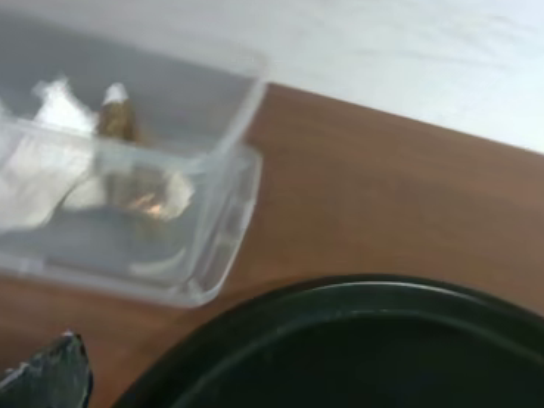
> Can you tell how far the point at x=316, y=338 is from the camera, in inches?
11.6 inches
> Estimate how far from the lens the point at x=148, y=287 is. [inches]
11.9 inches
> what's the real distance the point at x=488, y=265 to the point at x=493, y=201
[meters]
0.110 meters
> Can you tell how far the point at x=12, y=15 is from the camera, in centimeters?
41.2 centimeters
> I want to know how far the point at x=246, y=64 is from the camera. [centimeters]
59.7 centimeters
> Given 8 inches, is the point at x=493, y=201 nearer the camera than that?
No
